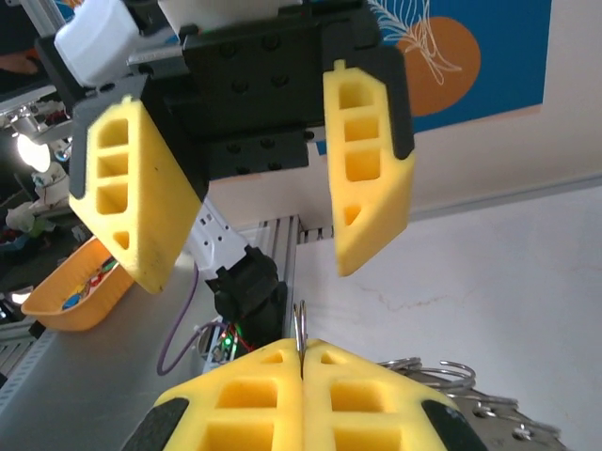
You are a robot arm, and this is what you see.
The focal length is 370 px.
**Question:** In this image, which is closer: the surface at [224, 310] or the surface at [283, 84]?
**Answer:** the surface at [283, 84]

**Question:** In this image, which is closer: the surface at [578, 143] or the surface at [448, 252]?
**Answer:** the surface at [448, 252]

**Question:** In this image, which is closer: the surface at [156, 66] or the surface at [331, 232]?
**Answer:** the surface at [156, 66]

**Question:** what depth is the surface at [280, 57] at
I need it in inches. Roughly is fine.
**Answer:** 5 inches

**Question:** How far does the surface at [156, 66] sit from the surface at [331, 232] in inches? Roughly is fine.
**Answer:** 25 inches

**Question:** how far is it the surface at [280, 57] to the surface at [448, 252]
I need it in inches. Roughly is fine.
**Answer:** 21 inches

